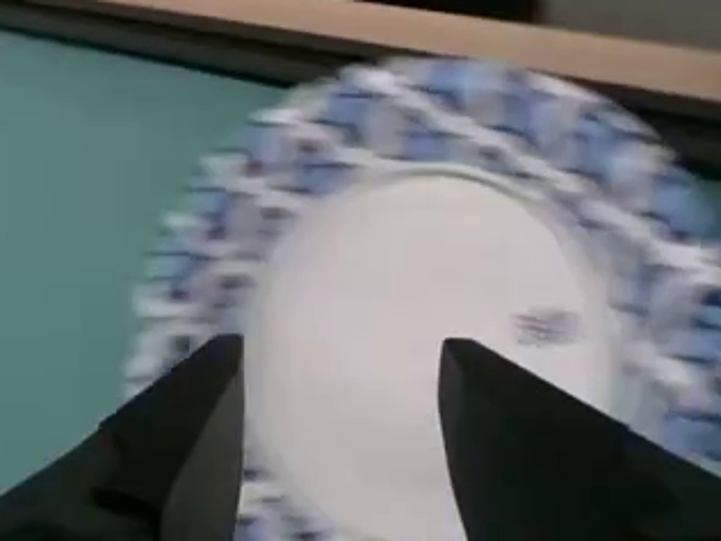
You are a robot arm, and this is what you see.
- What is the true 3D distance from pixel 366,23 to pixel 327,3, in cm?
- 2.3 centimeters
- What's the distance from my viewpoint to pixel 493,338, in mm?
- 245 millimeters
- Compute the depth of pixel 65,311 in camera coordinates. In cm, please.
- 32.9 centimeters
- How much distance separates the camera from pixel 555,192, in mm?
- 243 millimeters
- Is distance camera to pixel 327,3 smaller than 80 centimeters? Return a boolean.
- true
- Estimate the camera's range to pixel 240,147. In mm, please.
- 266 millimeters
